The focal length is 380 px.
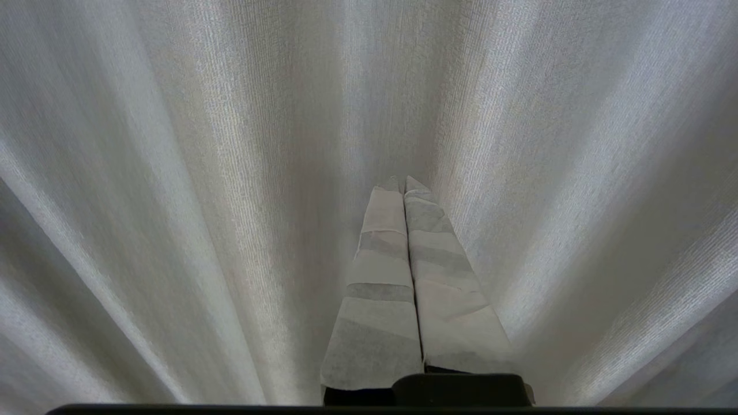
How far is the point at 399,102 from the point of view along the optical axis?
22.9 centimetres

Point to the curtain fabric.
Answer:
(202, 172)
